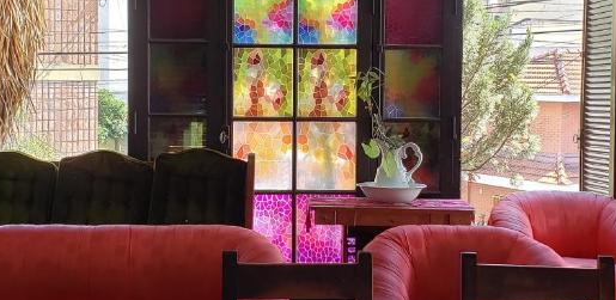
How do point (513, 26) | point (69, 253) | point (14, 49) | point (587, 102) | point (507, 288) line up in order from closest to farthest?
point (507, 288) → point (69, 253) → point (587, 102) → point (14, 49) → point (513, 26)

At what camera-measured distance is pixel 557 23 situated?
8.54m

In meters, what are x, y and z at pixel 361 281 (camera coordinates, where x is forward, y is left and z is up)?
(2.29, -0.16, -0.39)

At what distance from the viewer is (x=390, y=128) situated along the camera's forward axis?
4604 mm

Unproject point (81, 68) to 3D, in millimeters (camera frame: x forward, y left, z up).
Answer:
(7689, 2298, 831)

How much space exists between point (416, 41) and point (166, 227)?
2073 mm

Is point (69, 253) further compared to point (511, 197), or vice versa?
point (511, 197)

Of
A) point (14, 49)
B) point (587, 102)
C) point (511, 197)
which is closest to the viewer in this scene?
point (511, 197)

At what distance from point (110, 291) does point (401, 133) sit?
84.0 inches

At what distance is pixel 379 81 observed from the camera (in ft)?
15.0

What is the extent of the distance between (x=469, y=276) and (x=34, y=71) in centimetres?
553

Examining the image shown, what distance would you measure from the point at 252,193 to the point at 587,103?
8.22 ft

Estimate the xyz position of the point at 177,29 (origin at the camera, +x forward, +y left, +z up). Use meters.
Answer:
(4.53, 0.78, 0.73)

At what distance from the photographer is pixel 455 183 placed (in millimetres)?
4620

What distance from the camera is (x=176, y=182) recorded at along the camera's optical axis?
4.30 m

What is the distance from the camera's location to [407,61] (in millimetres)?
4580

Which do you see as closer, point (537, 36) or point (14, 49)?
point (14, 49)

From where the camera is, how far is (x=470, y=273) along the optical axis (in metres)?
2.29

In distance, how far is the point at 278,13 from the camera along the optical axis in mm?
4540

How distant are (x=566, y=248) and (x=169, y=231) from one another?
2.35m

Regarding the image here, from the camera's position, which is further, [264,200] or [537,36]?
[537,36]

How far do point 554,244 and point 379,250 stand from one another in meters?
1.55

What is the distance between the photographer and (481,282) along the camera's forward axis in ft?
7.58
